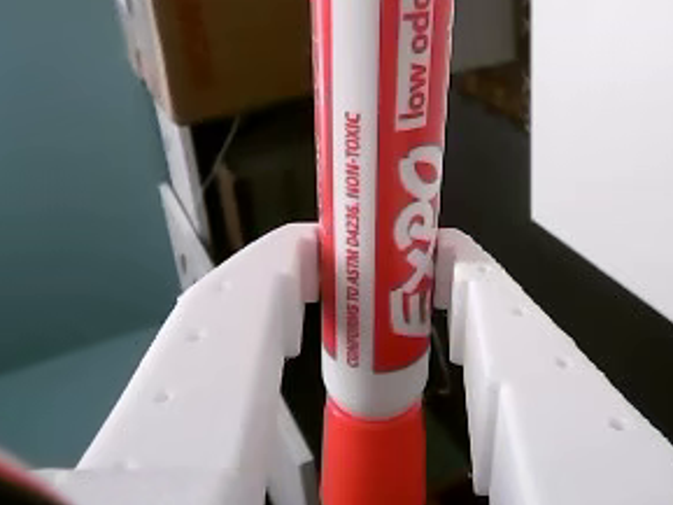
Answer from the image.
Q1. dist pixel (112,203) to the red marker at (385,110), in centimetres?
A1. 393.6 cm

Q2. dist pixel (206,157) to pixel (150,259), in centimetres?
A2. 84.8 cm

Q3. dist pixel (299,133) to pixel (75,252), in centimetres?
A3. 133.8 cm

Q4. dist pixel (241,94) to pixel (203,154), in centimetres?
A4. 274.9 cm

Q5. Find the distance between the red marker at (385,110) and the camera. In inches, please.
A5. 4.9 in

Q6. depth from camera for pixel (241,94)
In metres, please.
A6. 0.818 m

